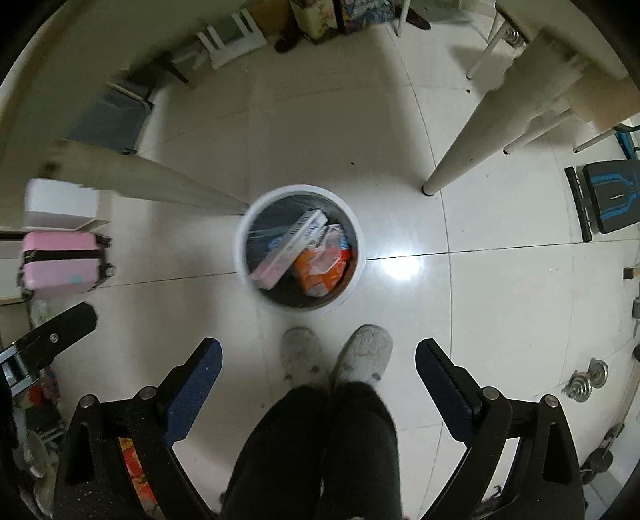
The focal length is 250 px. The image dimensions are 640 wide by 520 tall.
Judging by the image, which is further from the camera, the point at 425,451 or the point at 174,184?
the point at 425,451

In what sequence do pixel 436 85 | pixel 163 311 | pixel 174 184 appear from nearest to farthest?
pixel 174 184
pixel 436 85
pixel 163 311

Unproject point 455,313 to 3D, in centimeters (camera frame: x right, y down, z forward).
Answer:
(43.6, 13.9, 70.9)

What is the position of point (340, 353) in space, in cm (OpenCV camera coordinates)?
(6.4, 26.4, 75.8)

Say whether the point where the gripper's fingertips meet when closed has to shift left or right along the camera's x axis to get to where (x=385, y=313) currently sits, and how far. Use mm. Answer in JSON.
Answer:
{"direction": "right", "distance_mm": 197}

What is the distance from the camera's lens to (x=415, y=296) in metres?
0.725

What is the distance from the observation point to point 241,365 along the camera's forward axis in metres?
0.809

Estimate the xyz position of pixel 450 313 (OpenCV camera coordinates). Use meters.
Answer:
(0.417, 0.139, 0.712)

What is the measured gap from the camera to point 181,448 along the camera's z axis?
0.894 metres

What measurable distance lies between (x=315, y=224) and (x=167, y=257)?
0.658 m

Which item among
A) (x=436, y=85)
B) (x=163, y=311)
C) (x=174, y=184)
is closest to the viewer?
(x=174, y=184)

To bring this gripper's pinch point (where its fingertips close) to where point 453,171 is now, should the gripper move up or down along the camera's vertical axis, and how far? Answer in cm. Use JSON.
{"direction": "up", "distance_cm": 25.3}

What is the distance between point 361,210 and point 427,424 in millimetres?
801

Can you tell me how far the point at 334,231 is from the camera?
1.874 ft

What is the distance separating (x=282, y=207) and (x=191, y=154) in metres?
0.586

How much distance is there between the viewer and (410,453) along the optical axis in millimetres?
741

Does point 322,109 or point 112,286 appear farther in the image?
point 112,286

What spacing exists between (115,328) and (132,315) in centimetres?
21.0

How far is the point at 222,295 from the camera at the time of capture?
0.809 metres

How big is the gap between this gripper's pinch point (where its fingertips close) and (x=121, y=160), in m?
0.433

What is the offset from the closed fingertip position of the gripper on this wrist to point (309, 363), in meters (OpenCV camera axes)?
(-0.036, 0.242, 0.582)

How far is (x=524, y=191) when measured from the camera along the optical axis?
2.122 ft

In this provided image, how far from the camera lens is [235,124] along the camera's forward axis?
0.780 m

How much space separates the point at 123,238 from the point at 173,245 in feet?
1.215

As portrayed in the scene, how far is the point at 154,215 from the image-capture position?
853mm

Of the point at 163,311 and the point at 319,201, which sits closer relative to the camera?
the point at 319,201

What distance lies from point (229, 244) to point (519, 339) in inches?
43.78
